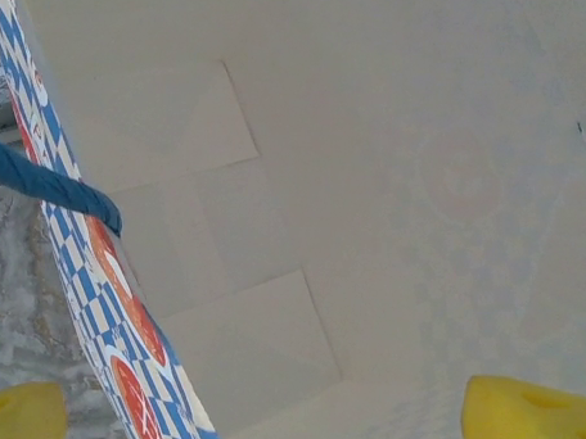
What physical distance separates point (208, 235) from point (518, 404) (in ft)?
1.031

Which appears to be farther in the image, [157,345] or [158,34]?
[158,34]

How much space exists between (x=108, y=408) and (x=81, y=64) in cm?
24.0

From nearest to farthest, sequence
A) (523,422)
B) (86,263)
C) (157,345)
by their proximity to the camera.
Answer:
(523,422) < (157,345) < (86,263)

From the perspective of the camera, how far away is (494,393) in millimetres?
84

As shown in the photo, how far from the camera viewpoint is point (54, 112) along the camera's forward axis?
0.367 ft

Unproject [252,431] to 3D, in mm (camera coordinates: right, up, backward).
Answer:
(-28, -149, -351)

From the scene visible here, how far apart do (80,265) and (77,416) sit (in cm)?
19.4

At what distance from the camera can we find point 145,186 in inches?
14.42

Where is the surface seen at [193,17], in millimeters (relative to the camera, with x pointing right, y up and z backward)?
(-74, 151, -369)

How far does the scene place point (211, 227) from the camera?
37.9 centimetres

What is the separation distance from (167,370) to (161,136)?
0.981 feet

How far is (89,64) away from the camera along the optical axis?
360 mm

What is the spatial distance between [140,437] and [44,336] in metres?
0.171

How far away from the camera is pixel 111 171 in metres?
0.358

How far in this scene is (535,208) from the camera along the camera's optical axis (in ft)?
0.804

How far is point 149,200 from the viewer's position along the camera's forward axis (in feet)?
1.196

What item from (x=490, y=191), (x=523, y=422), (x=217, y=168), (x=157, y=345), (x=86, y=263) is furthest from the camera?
(x=217, y=168)

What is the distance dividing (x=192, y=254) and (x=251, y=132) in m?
0.117

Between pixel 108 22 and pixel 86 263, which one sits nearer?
pixel 86 263

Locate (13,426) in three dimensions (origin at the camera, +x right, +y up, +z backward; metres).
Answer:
(-0.042, -0.031, -0.072)

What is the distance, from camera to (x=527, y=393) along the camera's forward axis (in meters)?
0.083

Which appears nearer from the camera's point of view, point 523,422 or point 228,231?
point 523,422
